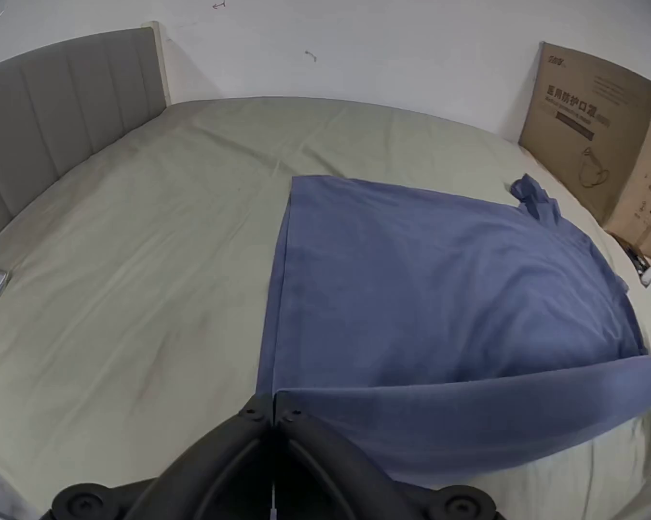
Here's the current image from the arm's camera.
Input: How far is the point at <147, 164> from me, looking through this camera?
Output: 45.2 centimeters
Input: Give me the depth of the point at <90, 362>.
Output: 17.0 centimeters
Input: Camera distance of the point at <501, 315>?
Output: 26.2 centimeters
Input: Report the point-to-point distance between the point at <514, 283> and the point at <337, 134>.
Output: 48.2 centimeters
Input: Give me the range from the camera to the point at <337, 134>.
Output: 60.1 centimeters
